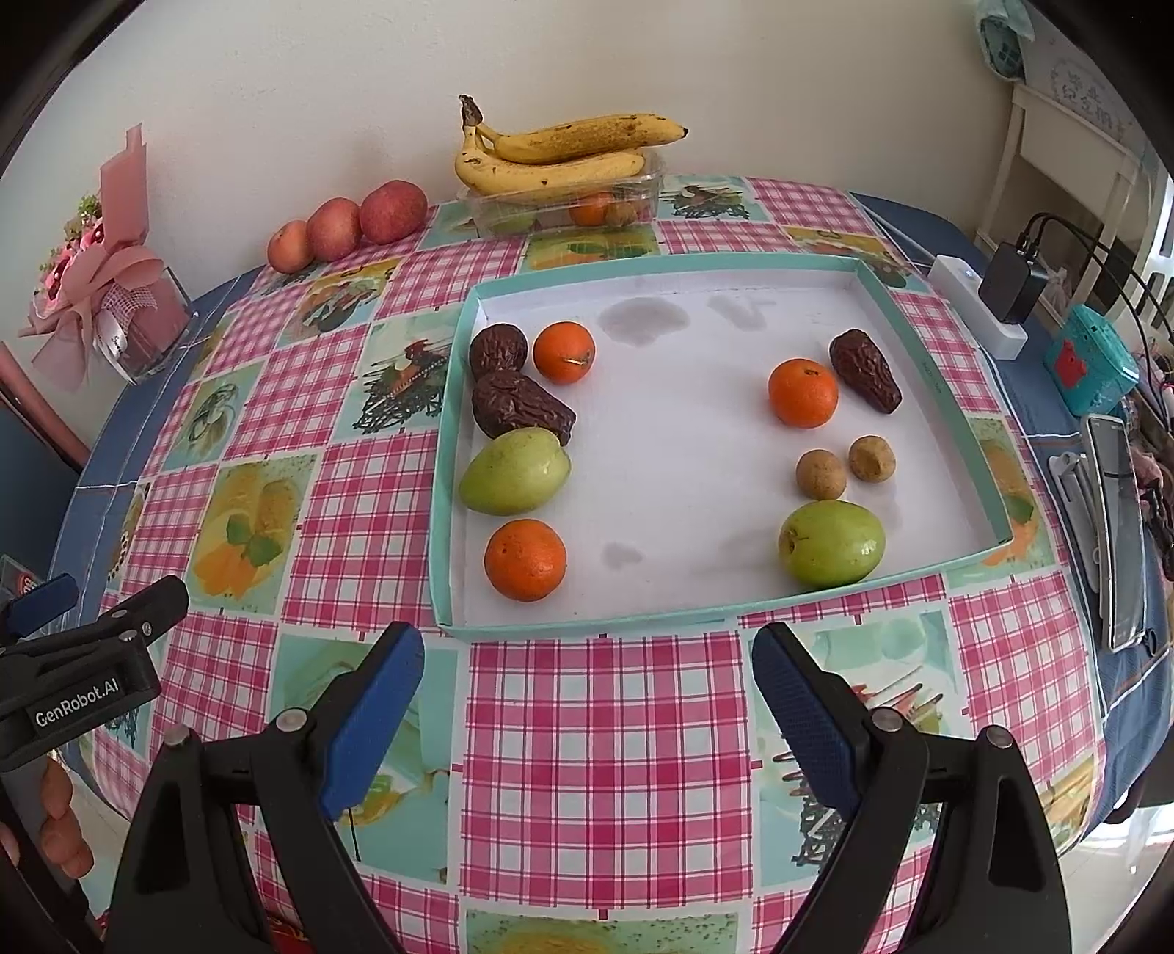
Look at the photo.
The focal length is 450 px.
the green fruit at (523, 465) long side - 51 millimetres.
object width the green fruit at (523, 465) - 36 millimetres.
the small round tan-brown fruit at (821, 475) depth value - 191 millimetres.
